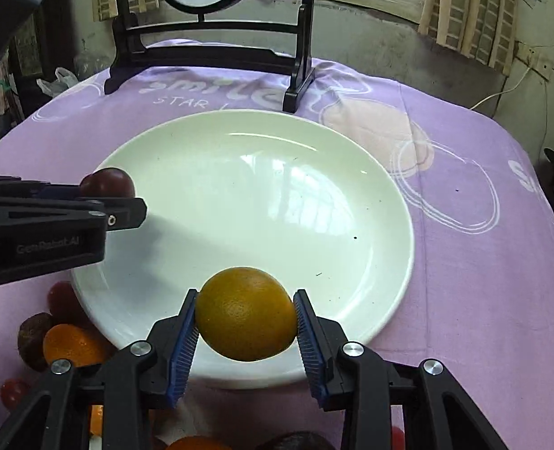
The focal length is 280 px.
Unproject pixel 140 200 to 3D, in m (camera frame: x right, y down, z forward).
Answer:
(-0.082, -0.015, 0.153)

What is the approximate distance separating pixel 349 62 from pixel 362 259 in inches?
37.41

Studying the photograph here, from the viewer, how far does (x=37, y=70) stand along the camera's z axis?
91.7 centimetres

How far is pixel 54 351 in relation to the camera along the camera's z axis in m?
0.103

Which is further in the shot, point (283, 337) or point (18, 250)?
point (283, 337)

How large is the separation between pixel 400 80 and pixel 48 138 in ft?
3.495

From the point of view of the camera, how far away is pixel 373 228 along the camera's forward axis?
0.213 meters

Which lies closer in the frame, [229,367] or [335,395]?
[335,395]

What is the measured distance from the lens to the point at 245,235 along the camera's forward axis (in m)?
0.206

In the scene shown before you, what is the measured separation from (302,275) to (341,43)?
971 mm

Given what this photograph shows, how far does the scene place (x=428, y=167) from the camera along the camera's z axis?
0.283 meters

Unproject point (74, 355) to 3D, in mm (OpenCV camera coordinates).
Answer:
(-105, 71, 105)

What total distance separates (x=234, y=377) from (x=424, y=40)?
1079mm

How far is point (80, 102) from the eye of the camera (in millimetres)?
364

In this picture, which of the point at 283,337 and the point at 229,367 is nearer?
the point at 283,337

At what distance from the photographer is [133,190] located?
0.160 metres

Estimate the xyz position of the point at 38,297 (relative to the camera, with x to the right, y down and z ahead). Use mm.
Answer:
(-188, 59, 154)

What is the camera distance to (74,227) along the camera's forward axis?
74 mm

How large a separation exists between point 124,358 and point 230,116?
260 mm

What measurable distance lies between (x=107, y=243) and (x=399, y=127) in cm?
36.0

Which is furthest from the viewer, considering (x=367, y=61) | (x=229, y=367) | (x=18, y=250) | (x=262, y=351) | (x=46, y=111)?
(x=367, y=61)

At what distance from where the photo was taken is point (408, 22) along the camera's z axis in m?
0.683

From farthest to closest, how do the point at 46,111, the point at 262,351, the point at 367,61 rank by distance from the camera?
the point at 367,61
the point at 46,111
the point at 262,351
